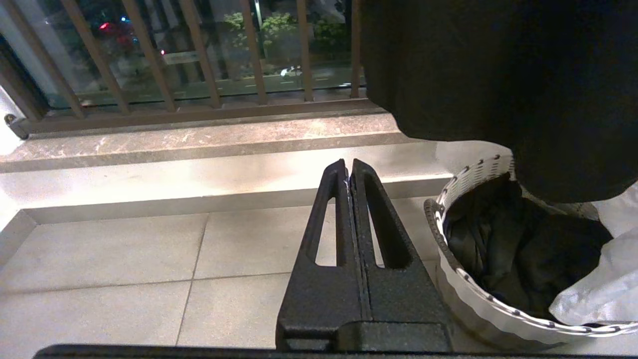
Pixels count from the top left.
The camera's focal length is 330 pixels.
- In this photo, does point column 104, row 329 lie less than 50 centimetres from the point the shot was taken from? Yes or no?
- no
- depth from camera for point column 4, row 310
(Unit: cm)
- roughly 84.2 centimetres
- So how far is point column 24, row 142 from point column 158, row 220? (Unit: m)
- roughly 0.408 metres
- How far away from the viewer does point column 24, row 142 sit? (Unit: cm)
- roughly 90.2 centimetres
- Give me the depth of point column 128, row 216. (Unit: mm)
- roughly 1032 millimetres
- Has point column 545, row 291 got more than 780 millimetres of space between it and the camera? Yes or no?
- no
